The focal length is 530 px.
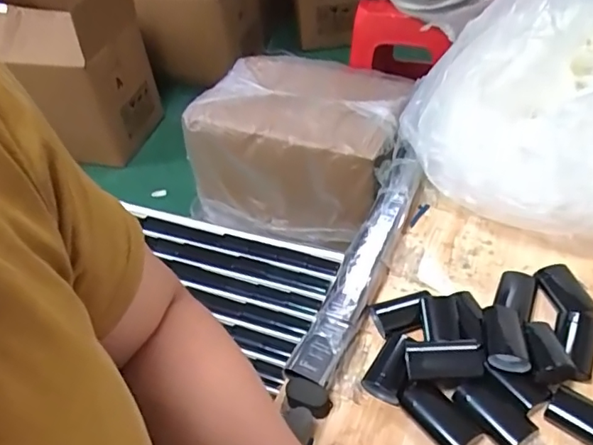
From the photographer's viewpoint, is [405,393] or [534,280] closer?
[405,393]

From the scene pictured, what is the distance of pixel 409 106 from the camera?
66.6 cm

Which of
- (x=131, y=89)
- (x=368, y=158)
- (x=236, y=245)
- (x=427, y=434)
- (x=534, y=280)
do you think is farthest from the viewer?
(x=131, y=89)

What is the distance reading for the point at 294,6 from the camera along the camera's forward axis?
2.708 m

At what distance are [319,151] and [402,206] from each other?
0.676 m

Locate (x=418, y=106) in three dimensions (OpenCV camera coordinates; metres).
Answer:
(0.148, -0.141, 0.645)

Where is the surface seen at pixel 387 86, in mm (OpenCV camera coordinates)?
(241, -362, 1413)

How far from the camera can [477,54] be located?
659mm

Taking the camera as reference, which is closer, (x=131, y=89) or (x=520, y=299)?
(x=520, y=299)

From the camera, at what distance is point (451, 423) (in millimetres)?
414

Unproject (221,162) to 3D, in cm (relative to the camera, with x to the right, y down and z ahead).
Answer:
(-20.1, -15.9, 141.8)

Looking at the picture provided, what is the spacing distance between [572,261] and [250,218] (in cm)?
102.4

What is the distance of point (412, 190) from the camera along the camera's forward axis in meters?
0.620

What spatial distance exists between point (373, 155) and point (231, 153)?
1.269 feet

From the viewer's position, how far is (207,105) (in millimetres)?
1390

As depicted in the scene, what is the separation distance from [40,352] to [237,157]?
119.4 cm

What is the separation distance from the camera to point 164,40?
7.627 feet

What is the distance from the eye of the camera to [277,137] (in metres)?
1.293

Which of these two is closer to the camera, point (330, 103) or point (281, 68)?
point (330, 103)

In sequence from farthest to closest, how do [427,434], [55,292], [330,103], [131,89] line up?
1. [131,89]
2. [330,103]
3. [427,434]
4. [55,292]

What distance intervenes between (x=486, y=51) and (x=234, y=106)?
0.841 meters

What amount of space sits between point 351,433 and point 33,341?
298mm

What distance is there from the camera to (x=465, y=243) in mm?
569
